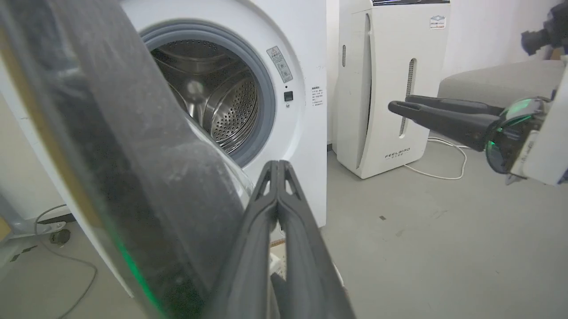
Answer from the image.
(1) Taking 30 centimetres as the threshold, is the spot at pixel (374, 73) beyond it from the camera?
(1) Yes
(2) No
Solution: 1
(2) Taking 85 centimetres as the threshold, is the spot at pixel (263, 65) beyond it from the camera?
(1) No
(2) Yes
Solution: 1
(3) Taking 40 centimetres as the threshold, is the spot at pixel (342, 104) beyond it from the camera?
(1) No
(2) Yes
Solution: 2
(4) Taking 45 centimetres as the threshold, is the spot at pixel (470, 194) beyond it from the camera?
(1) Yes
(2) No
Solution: 1
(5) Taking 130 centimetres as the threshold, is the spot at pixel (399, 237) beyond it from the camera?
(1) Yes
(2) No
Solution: 2
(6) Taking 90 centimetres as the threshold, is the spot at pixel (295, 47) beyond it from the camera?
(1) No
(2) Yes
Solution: 1
